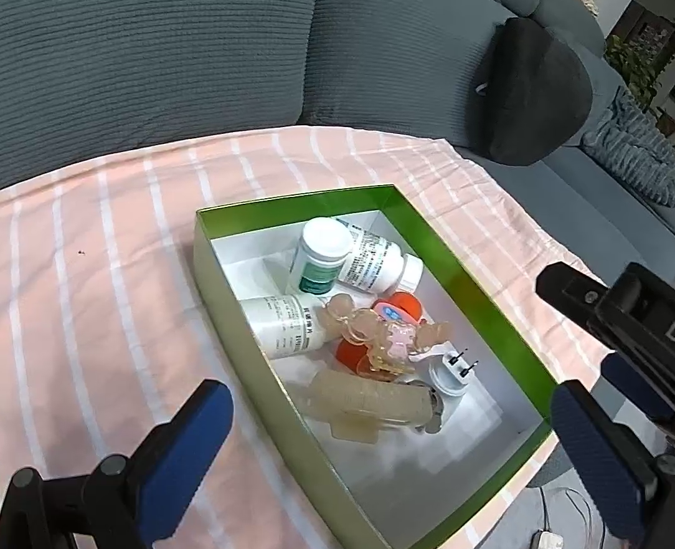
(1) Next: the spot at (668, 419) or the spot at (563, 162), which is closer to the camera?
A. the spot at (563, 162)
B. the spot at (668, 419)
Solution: B.
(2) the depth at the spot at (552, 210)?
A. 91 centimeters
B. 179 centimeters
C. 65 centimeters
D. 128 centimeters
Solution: C.
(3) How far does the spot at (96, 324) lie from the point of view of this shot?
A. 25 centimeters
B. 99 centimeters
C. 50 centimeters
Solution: A.
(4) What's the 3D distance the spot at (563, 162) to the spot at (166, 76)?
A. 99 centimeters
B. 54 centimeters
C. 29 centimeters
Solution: A.
